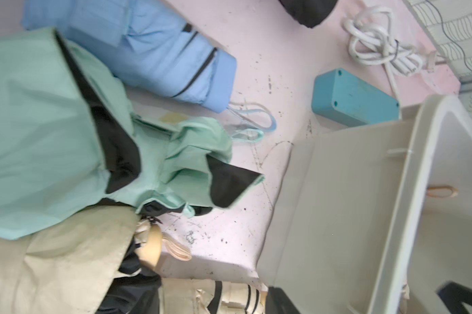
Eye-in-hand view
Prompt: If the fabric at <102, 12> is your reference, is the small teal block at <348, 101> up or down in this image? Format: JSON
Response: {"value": "down"}

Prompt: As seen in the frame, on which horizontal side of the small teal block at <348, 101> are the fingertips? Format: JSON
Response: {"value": "left"}

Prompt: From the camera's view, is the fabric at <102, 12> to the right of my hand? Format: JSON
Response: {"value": false}

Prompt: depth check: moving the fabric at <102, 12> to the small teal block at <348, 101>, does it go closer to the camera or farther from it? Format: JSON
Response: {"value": "farther"}

